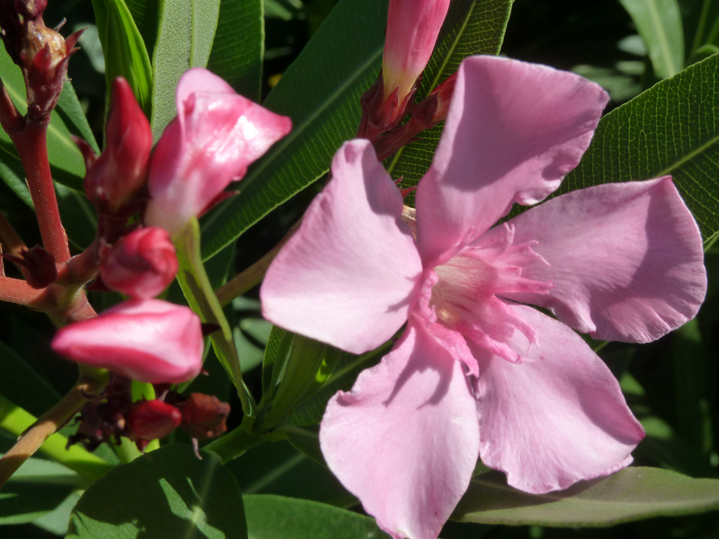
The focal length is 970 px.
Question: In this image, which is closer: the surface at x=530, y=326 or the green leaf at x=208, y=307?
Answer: green leaf at x=208, y=307

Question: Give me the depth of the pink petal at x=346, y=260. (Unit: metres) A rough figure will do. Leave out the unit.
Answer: 0.10

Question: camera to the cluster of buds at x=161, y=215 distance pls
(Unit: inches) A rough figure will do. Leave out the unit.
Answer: 4

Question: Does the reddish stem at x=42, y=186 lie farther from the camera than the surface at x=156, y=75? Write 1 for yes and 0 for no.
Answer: 0

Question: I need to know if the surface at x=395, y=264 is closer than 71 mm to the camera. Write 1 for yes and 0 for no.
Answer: 0

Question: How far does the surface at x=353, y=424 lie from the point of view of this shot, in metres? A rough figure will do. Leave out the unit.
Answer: 0.11

